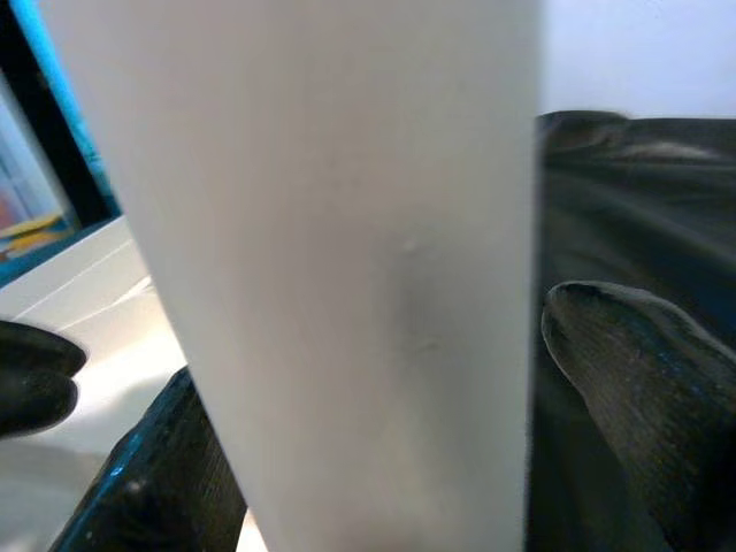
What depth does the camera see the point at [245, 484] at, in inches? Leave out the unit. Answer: 2.8
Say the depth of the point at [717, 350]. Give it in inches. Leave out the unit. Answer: 2.6
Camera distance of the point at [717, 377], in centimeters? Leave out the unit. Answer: 6.0
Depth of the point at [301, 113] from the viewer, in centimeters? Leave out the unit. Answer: 5.6
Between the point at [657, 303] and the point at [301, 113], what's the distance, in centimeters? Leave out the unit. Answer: 7.2
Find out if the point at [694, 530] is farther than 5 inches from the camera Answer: no
